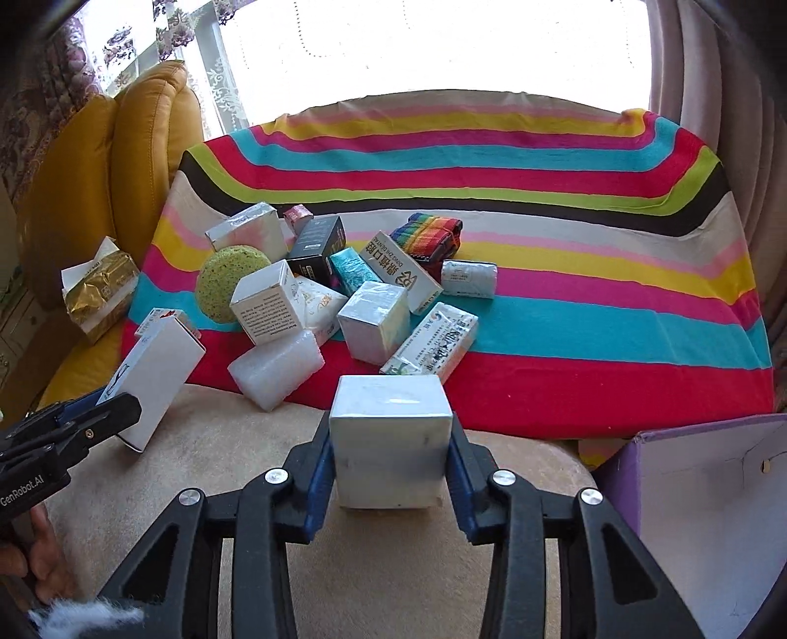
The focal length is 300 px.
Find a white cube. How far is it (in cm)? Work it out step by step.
Pixel: (389, 424)
Edges: (331, 442), (448, 442)
Span in pixels = 448 - 331 = 117 px
Actual span ≈ 3.9 cm
Depth = focal length × actual span / span in pixels = 300 × 3.9 / 117 = 10.0 cm
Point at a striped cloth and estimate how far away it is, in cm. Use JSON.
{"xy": [621, 322], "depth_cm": 20.8}
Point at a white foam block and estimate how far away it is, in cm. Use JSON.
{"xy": [269, 371], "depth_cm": 17.9}
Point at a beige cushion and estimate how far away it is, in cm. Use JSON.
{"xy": [378, 573], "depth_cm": 9.0}
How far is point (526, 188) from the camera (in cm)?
38.9
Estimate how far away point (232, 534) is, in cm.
6.3
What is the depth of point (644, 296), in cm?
22.3
